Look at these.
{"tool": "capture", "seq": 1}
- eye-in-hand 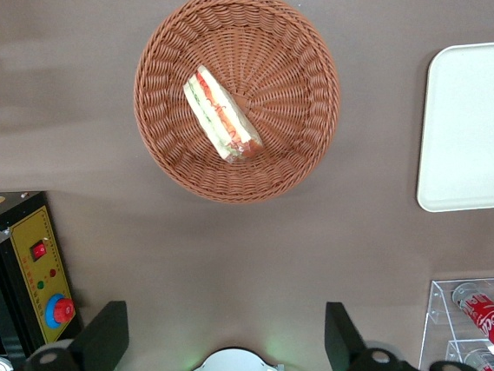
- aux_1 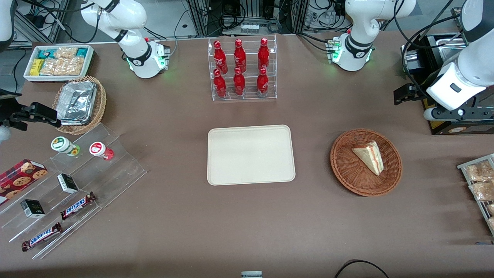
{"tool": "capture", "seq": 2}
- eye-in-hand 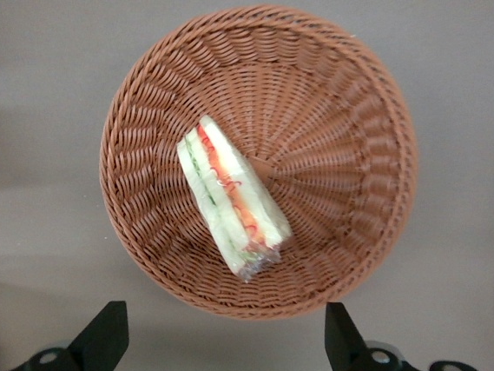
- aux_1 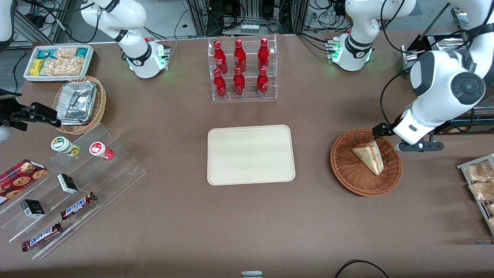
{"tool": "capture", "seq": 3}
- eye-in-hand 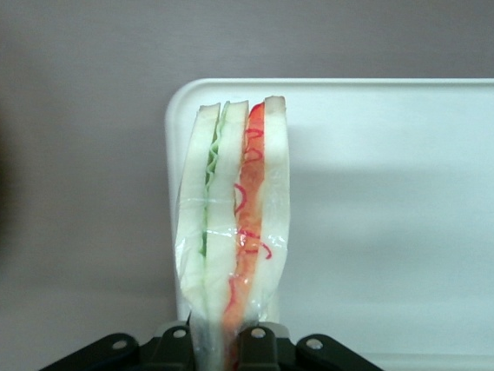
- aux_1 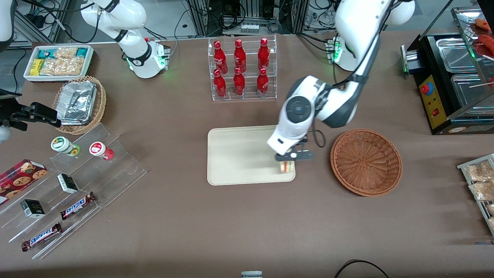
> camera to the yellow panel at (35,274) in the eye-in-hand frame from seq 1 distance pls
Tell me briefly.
Close to 54.6 cm.
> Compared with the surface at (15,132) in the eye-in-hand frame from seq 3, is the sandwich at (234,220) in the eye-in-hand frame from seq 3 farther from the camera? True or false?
False
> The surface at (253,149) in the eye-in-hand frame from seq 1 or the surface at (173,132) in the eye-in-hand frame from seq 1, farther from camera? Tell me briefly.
Farther: the surface at (173,132) in the eye-in-hand frame from seq 1
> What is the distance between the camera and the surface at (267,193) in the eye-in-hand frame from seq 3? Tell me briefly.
Close to 13.8 cm.
